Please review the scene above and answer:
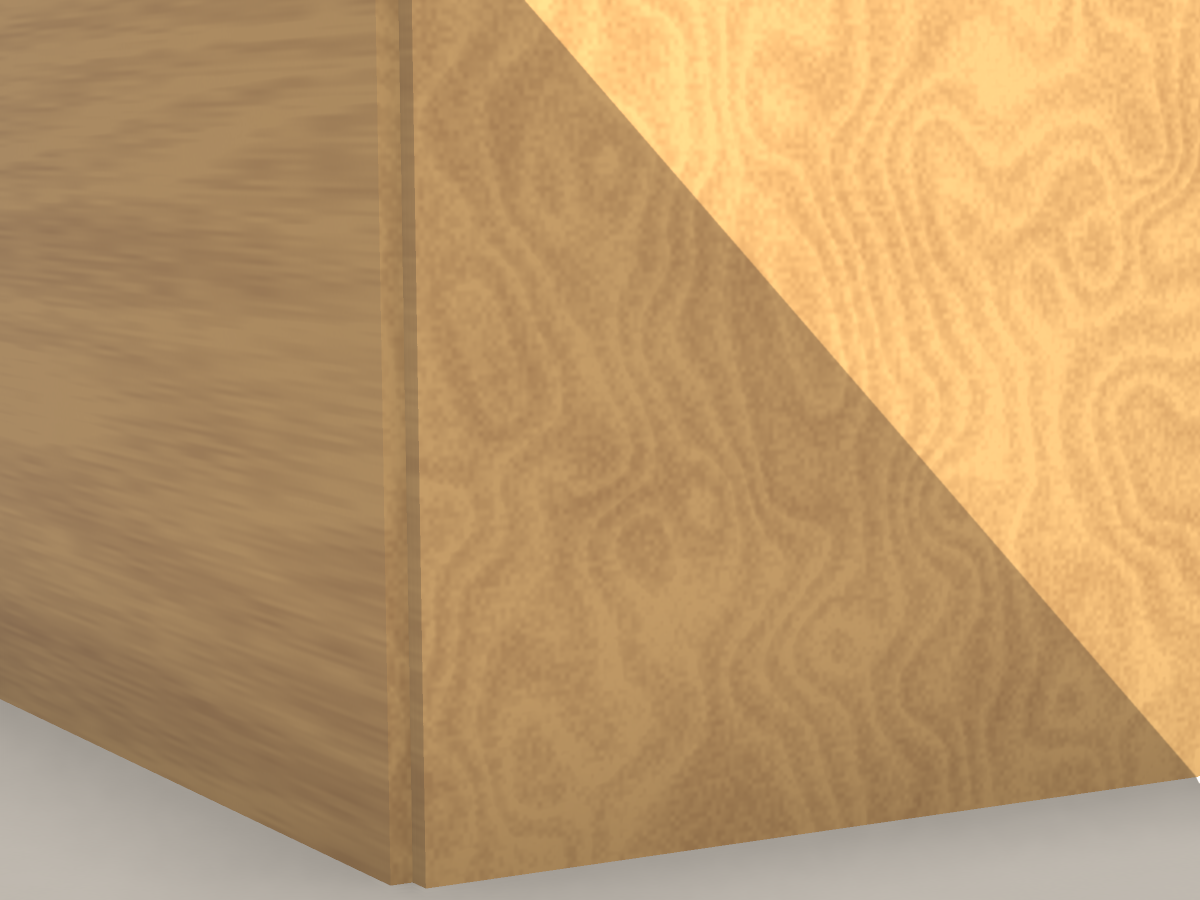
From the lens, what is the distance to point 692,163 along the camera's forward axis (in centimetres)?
44.3

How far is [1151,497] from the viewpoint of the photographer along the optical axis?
19.33 inches

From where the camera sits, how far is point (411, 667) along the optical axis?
43.1 centimetres

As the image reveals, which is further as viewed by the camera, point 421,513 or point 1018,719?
point 1018,719

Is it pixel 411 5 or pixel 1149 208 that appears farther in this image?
pixel 1149 208

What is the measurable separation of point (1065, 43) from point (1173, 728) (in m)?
0.112

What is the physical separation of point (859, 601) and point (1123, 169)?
0.082 metres

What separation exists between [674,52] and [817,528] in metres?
0.075

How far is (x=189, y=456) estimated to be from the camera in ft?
1.607

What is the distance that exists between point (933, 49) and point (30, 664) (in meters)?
0.210

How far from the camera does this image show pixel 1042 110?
474 mm

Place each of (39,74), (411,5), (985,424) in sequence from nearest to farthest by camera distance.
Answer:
1. (411,5)
2. (985,424)
3. (39,74)

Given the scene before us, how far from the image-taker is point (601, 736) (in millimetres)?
444

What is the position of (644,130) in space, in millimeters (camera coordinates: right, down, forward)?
(6, -46, 439)

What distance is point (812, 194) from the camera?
45.4 cm

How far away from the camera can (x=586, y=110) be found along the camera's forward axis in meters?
0.434

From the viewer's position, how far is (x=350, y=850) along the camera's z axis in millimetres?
445

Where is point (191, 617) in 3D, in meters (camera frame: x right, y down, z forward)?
(-0.066, 0.027, 0.493)

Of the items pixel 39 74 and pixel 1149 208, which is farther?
pixel 39 74

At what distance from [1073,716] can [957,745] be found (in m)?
0.023

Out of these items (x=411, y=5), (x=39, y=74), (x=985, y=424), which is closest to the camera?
(x=411, y=5)

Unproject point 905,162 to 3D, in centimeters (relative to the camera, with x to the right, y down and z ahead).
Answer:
(4.6, -4.3, 46.2)

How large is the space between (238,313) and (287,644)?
52 mm
